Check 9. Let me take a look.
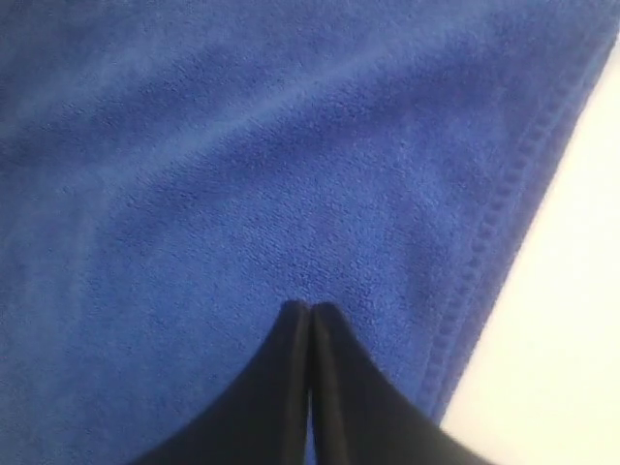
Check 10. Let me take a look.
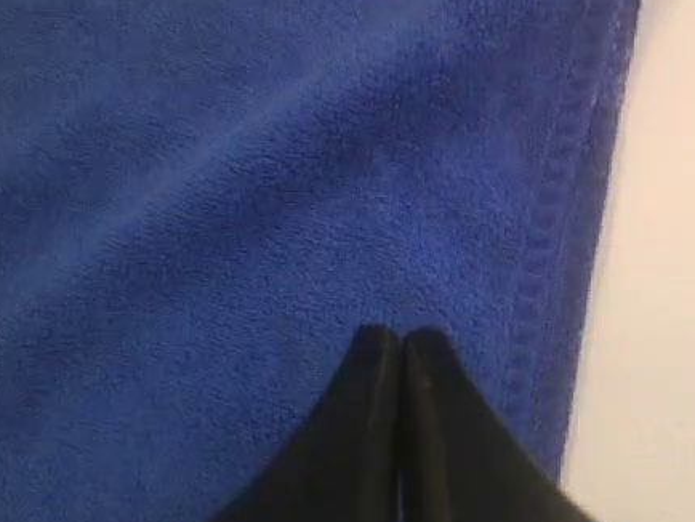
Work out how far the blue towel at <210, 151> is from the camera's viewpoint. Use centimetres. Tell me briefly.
17.2 centimetres.
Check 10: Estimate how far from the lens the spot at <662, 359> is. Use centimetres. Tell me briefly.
14.6 centimetres from the camera.
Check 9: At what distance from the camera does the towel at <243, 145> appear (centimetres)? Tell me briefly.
Looks like 16.7 centimetres.
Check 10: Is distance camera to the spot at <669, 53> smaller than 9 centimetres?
no
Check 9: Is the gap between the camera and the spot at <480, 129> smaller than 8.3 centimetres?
no
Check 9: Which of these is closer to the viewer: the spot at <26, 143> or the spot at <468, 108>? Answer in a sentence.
The spot at <468, 108> is nearer the lens.
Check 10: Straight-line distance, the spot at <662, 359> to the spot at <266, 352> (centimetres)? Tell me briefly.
Roughly 7.7 centimetres.
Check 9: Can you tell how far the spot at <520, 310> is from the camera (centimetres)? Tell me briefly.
Around 14.7 centimetres.
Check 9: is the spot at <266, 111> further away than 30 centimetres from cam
no
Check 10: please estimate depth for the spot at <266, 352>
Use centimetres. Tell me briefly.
Looks like 16.6 centimetres.
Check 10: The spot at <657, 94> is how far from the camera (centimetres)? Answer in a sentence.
I'd estimate 14.9 centimetres.
